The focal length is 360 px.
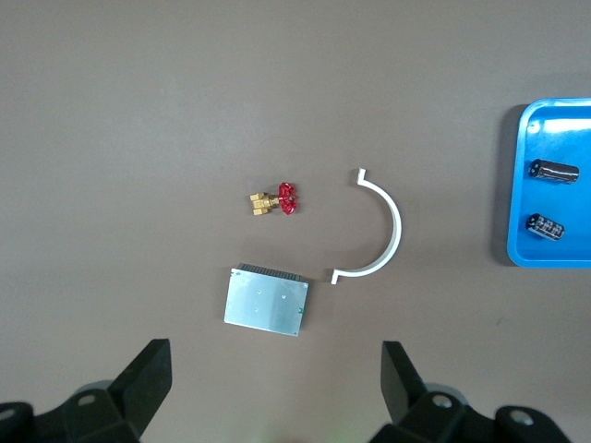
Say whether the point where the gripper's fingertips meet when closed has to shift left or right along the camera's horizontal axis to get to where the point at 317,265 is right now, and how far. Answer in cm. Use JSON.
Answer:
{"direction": "right", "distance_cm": 4.3}

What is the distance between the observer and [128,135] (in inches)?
23.67

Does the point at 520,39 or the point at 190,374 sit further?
the point at 190,374

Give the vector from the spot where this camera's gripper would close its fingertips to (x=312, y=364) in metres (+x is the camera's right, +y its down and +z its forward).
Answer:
(0.036, 0.194, 0.494)

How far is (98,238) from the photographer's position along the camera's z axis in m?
0.636

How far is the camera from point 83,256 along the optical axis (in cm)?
64.3

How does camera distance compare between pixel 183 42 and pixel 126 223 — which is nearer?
pixel 183 42

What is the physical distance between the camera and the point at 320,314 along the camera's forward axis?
0.641 m

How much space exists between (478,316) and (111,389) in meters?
0.645

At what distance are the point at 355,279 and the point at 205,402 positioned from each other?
1.234 feet

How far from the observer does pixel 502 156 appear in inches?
22.81

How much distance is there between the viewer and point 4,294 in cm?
66.3

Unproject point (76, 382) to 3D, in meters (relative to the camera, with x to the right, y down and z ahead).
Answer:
(-0.432, 0.306, 0.689)

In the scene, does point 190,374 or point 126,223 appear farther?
point 190,374

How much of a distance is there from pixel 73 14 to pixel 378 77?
500 mm

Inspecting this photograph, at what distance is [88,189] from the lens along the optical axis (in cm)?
62.1

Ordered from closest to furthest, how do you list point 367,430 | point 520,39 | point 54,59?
point 520,39 < point 54,59 < point 367,430

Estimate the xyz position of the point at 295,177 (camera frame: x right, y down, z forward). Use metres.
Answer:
(-0.006, -0.080, 0.601)

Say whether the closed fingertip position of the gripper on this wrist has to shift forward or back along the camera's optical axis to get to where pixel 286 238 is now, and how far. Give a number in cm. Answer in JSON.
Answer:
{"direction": "forward", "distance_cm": 45.7}

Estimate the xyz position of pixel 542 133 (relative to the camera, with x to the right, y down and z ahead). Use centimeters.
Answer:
(38.9, -14.7, 56.5)

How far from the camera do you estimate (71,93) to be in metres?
0.594

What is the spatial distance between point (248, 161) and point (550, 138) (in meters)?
0.488

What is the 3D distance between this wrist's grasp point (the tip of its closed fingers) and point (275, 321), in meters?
0.457

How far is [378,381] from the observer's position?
0.658 m

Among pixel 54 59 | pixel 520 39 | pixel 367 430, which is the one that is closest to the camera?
pixel 520 39

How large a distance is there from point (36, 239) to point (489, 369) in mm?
854

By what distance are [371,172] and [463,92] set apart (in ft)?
0.618
